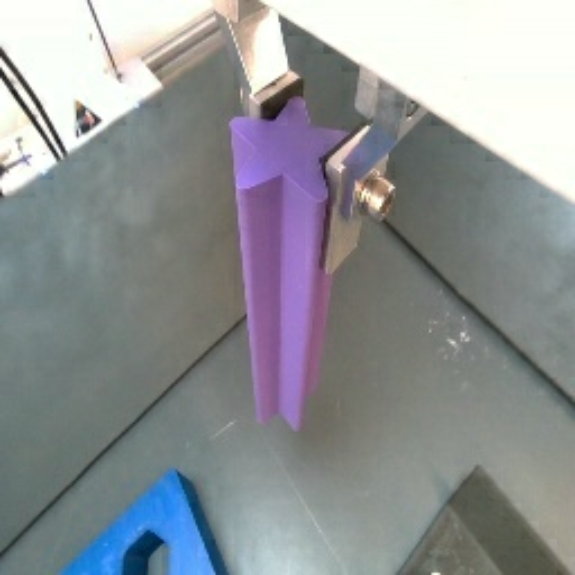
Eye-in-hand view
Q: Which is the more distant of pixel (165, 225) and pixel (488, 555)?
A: Pixel (165, 225)
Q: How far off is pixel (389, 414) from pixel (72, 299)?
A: 33.2 centimeters
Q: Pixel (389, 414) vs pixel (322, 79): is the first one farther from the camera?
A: No
